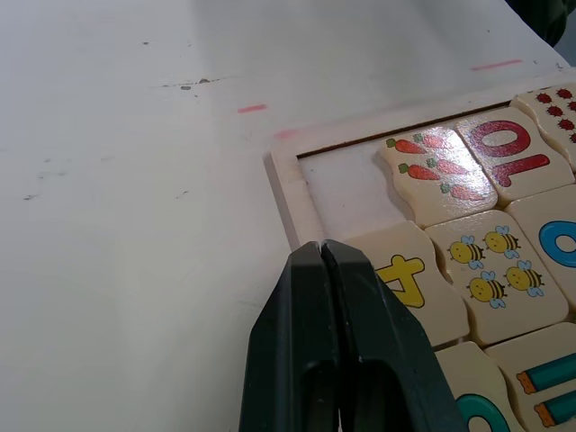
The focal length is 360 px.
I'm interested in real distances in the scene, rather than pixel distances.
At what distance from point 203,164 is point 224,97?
35mm

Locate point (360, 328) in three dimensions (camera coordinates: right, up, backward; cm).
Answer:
(1.3, -2.1, -6.4)

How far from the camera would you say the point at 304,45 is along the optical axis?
16.5 cm

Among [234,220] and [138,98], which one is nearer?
[234,220]

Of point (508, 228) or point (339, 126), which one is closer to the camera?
point (508, 228)

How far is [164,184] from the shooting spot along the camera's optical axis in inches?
5.18

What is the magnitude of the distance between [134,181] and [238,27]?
0.316ft

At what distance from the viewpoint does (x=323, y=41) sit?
0.166 metres

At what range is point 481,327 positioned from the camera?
0.096 meters

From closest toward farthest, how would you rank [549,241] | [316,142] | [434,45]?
[549,241], [316,142], [434,45]

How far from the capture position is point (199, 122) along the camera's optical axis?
14.6 cm

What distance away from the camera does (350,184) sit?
125mm

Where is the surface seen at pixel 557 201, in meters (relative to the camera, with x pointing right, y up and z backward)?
(0.088, 0.004, -0.113)

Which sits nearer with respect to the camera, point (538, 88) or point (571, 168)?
point (571, 168)

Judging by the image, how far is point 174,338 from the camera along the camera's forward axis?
0.344 feet

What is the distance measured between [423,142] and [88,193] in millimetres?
125

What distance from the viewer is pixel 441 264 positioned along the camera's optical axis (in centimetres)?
10.7

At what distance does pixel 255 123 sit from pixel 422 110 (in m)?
0.067

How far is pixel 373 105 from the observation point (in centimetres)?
14.5

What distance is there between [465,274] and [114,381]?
106 millimetres

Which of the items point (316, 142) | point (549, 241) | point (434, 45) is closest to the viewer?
point (549, 241)

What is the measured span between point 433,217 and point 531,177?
38 millimetres

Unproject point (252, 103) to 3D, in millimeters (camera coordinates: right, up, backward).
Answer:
(-15, 47, -149)
